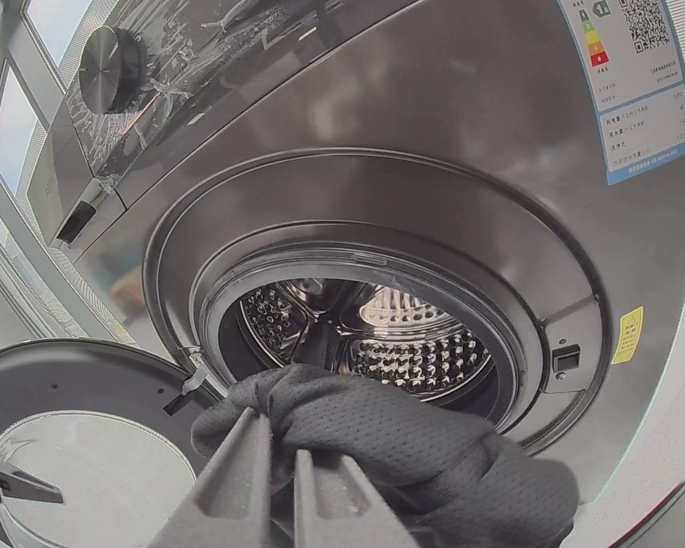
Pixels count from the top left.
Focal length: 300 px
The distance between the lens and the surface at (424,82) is one hundred twenty millimetres.
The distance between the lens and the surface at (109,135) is one hundred fifty-six millimetres.
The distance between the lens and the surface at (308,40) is one hundred thirteen millimetres.
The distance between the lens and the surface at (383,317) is five hundred ninety-eight millimetres.
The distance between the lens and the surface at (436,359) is four hundred thirty-six millimetres.
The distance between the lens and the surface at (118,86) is one hundred twenty-seven millimetres.
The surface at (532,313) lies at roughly one hundred ninety-six millimetres from the camera.
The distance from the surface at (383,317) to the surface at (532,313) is four hundred nine millimetres.
